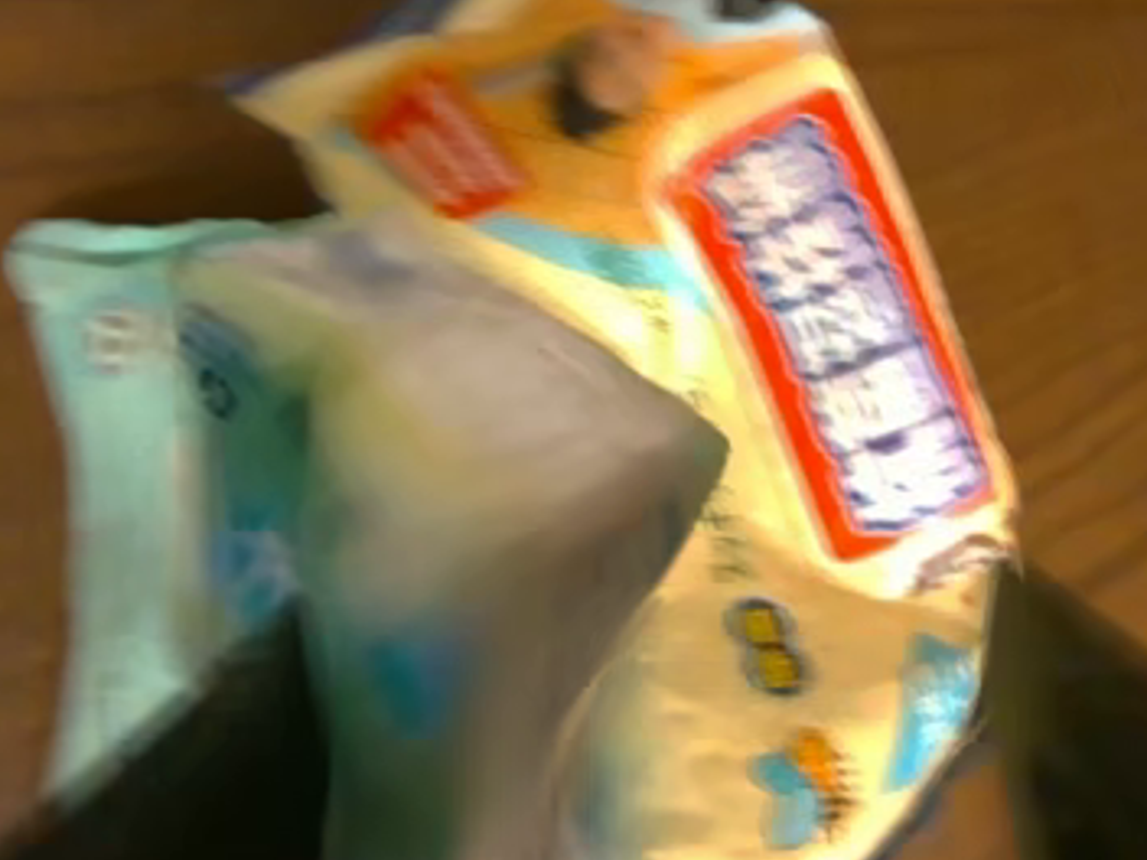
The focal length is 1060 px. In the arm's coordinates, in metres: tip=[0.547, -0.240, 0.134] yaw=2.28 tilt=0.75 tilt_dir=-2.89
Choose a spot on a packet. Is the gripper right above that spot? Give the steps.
Packet: pixel (601, 122)
Where the gripper would land: (383, 584)
Gap right in the image ≈ 0.023 m
Gap up in the image ≈ 0.083 m
Image right, in the arm's axes = (cos(yaw), sin(yaw)) = (cos(2.28), sin(2.28)) = (-0.651, 0.759)
Image up, in the arm's axes = (-sin(yaw), cos(yaw)) = (-0.759, -0.651)
Move = gap right × image right + gap up × image up = 0.023 × (-0.651, 0.759) + 0.083 × (-0.759, -0.651) = (-0.078, -0.037) m
New position = tip + move = (0.547, -0.240) + (-0.078, -0.037) = (0.469, -0.277) m
Length of the move = √((-0.078)² + (-0.037)²) = 0.086 m
Lined up (within 0.02 m)? 0.086 ≥ 0.02, so no
